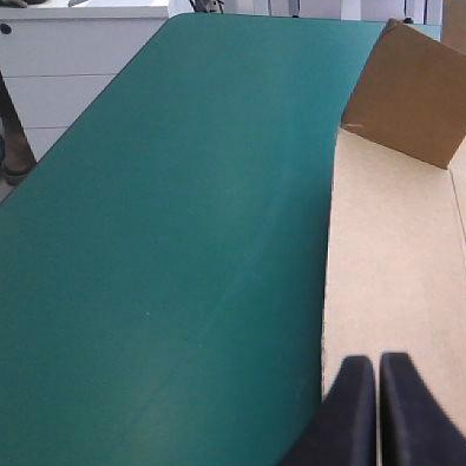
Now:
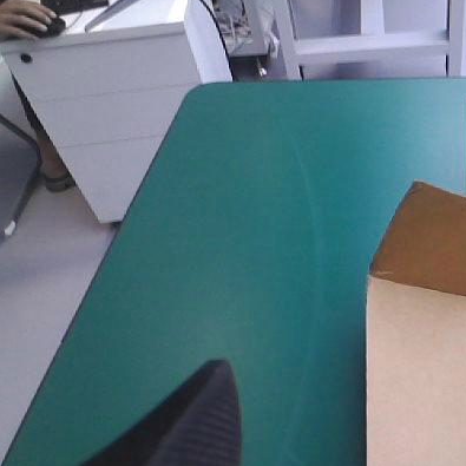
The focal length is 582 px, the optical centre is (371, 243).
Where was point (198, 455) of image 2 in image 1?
on the gripper
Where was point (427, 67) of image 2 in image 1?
hidden
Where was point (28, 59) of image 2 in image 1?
[7, 30]
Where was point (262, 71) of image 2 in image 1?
hidden
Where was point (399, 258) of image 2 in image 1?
[371, 108]
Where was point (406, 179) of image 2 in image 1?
hidden
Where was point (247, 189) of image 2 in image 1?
[223, 84]
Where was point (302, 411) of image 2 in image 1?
[265, 240]
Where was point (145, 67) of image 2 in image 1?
[125, 50]
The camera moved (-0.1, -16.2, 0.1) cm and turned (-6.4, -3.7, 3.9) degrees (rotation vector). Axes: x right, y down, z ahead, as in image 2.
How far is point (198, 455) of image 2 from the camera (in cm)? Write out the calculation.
Same point in image 1: it moves with the camera, so can't triangulate
Depth ≈ 9.5 cm
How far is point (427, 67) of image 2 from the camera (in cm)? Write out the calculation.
Same point in image 1: hidden, so can't triangulate
Depth ≈ 177.3 cm
